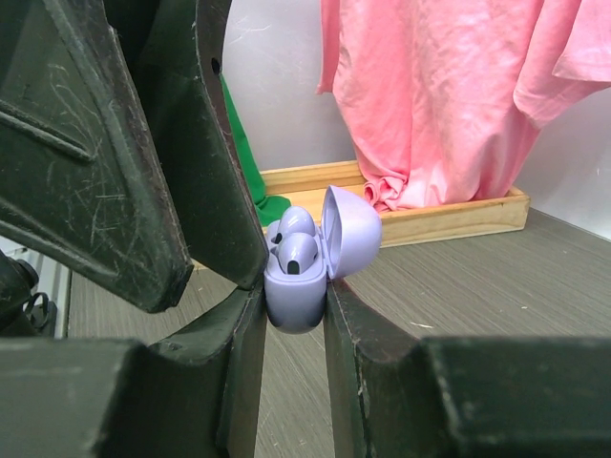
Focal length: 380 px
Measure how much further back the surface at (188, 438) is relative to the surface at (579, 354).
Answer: The surface at (188, 438) sits 0.9 inches further back.
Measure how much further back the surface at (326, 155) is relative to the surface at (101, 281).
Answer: The surface at (326, 155) sits 30.0 inches further back.
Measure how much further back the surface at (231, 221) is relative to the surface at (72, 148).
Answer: The surface at (231, 221) sits 1.5 inches further back.
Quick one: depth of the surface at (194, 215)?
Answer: Maybe 4.8 inches.
